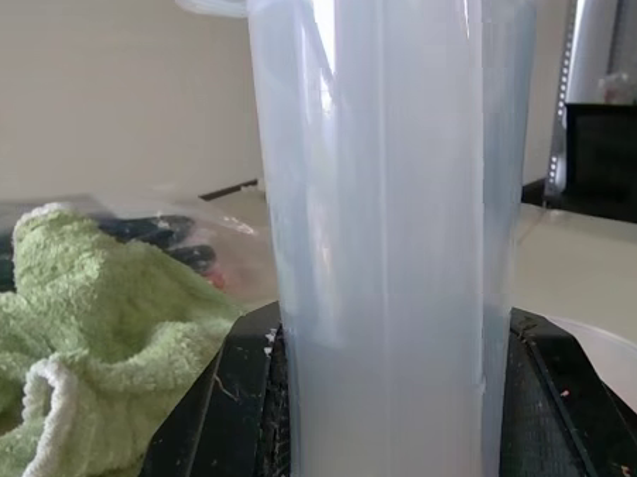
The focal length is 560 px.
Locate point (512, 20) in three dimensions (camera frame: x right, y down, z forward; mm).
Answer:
(23, -25, 66)

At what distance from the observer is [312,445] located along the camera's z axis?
79mm

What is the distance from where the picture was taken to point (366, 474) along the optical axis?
2.98 inches

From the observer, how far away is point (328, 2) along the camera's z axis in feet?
0.216

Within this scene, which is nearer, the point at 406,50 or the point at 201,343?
the point at 406,50

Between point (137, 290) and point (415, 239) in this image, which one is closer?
point (415, 239)

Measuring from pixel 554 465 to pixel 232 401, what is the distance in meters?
0.039

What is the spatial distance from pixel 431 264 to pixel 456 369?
1.5cm

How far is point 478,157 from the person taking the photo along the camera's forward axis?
6.7 cm

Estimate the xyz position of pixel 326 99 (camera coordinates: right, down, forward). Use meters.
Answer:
(0.001, -0.017, 0.068)

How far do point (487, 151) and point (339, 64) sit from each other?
0.067 ft

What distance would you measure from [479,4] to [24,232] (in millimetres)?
320

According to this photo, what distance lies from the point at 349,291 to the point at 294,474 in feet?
0.108

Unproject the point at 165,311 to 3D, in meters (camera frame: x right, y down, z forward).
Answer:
(-0.090, 0.044, 0.332)

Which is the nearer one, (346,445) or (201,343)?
(346,445)

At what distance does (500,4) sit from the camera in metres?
0.065

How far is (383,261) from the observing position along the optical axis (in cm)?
6.9

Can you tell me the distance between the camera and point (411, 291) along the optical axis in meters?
0.069

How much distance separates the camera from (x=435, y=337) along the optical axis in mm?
70

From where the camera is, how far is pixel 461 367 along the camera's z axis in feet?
0.234

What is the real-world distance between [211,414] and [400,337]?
0.025 metres
